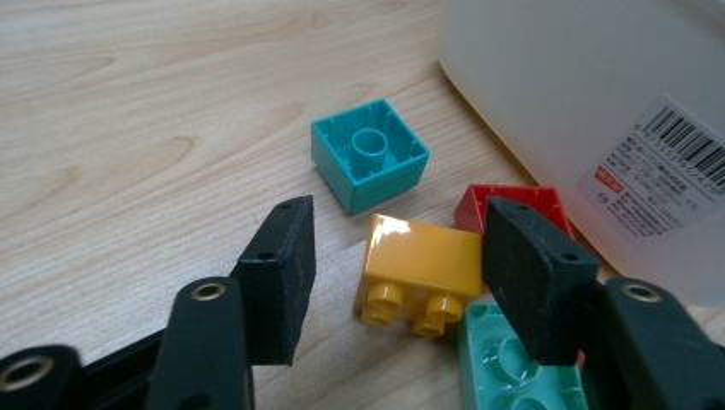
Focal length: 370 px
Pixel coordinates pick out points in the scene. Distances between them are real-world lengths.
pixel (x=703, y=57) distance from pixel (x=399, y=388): 114 mm
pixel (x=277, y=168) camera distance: 148 mm
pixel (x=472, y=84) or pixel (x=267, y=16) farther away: Pixel (x=267, y=16)
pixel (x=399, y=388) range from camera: 110 mm
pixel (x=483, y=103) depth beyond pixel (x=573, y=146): 35 mm
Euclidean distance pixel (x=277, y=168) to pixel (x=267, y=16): 106 mm
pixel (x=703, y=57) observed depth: 84 mm
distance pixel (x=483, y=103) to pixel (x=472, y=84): 10 mm
